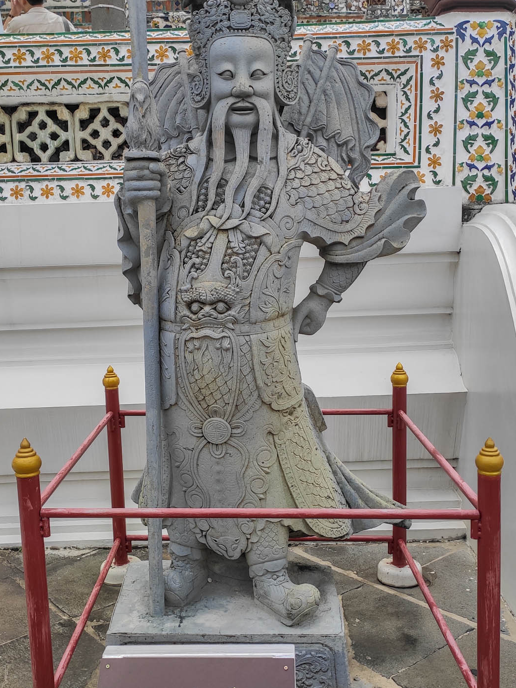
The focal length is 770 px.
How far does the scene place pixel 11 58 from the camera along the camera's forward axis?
3.93 meters

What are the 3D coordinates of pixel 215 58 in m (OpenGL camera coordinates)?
(-0.14, 0.90, -2.47)

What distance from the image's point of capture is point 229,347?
2473 millimetres

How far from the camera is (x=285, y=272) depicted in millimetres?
2537

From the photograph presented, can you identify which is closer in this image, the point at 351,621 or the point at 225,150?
the point at 225,150

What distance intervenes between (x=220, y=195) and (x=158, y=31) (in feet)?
5.91

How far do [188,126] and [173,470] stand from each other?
1.19 meters

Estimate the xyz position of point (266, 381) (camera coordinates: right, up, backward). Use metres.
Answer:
(0.03, -0.12, -2.52)

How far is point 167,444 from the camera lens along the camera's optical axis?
2.60 m

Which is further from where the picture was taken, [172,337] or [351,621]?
[351,621]

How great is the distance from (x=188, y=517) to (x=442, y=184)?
2554mm

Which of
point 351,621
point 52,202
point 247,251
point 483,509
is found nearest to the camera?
point 483,509

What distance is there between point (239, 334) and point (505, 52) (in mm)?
2486

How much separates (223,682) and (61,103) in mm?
3166

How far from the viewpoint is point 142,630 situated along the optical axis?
2512 mm

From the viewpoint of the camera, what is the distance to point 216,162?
2.51m

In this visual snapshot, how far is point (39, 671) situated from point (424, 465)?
2361 mm

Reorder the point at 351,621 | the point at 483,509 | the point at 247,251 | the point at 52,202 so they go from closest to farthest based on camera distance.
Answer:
the point at 483,509, the point at 247,251, the point at 351,621, the point at 52,202

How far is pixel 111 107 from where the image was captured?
4.04 m

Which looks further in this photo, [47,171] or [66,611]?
[47,171]

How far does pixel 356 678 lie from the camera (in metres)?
2.71

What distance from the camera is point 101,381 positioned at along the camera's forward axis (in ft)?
13.0

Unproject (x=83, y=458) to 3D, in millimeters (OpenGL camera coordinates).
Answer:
(-893, -585, -3897)
